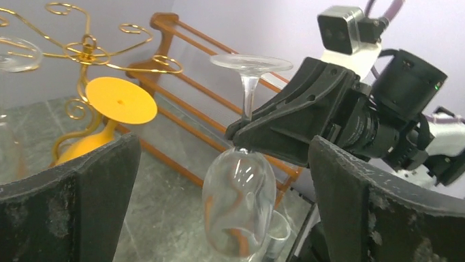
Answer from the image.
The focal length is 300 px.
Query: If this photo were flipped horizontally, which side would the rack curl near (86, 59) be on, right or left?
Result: right
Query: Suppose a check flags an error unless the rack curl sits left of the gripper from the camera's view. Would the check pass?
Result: yes
